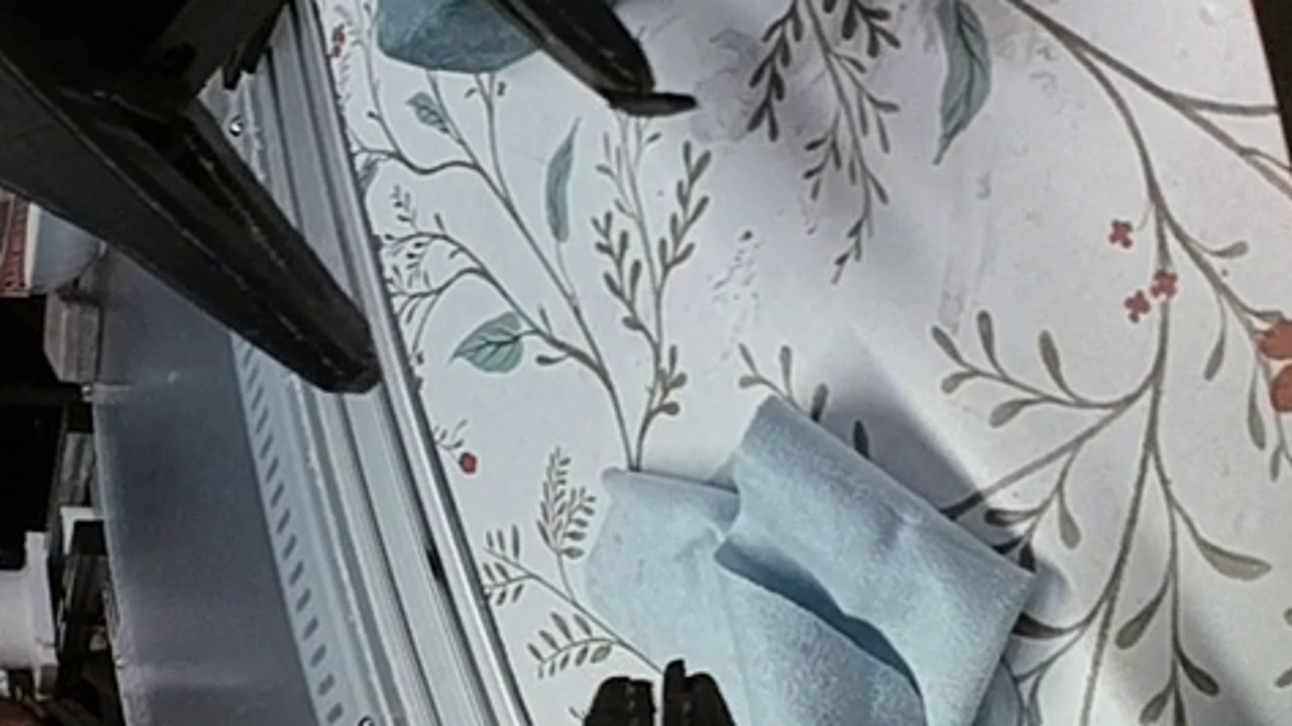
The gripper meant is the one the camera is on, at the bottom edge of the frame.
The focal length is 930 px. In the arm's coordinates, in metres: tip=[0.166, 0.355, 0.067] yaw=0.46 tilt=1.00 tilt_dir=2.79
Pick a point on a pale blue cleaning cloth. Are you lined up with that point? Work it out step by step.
Pale blue cleaning cloth: pixel (848, 620)
Where the gripper would land, going straight down: (868, 643)
Gap right in the image ≈ -0.004 m
Gap up in the image ≈ 0.002 m
Image right, in the arm's axes = (cos(yaw), sin(yaw)) = (cos(0.46), sin(0.46)) = (0.896, 0.444)
Image up, in the arm's axes = (-sin(yaw), cos(yaw)) = (-0.444, 0.896)
Move = gap right · image right + gap up · image up = -0.004 · (0.896, 0.444) + 0.002 · (-0.444, 0.896) = (-0.004, 0.000) m
Target = tip + move = (0.166, 0.355) + (-0.004, 0.000) = (0.162, 0.355) m
Distance to move = √((-0.004)² + 0.000²) = 0.004 m
Lined up (within 0.02 m)? 0.004 < 0.02, so yes
